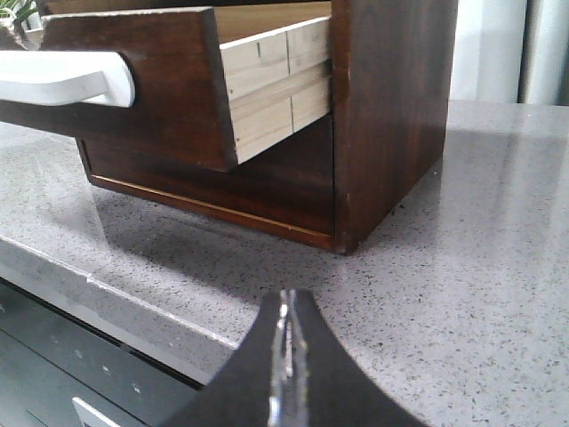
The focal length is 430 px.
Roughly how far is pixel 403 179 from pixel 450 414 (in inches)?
9.38

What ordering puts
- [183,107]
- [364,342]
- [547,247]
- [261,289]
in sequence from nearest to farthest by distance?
1. [183,107]
2. [364,342]
3. [261,289]
4. [547,247]

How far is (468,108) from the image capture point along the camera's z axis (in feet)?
2.216

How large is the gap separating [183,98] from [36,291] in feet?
0.994

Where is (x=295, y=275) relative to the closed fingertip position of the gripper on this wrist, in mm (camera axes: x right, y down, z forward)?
(5, 22, 212)

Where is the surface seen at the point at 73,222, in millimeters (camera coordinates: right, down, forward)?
(-213, 18, 435)

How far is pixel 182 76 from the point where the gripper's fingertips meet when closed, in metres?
0.146

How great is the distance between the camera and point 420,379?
237 mm

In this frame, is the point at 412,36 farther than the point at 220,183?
No

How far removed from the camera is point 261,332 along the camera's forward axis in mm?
90

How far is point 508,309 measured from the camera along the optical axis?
28.1 centimetres

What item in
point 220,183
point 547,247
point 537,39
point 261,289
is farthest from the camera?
point 537,39

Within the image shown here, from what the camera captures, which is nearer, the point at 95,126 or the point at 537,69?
the point at 95,126

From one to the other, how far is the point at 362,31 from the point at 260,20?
0.521ft

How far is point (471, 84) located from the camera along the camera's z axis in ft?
2.319

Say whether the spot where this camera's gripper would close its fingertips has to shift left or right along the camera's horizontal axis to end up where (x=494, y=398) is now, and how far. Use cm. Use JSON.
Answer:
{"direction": "right", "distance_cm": 10.4}

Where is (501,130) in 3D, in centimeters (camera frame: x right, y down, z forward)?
(28.6, -9.9, 58.7)

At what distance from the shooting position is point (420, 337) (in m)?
0.265

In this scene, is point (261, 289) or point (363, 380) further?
point (261, 289)

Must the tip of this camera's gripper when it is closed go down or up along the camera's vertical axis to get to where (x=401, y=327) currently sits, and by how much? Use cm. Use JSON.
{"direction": "down", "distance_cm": 4.5}

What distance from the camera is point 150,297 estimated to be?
1.054 ft

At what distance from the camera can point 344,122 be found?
298mm

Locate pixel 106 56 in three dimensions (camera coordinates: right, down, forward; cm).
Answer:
(-9.8, -8.0, 23.7)

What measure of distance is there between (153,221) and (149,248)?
49 mm

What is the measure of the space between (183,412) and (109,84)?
0.715ft

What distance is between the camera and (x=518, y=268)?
31.8 centimetres

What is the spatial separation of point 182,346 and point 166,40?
201mm
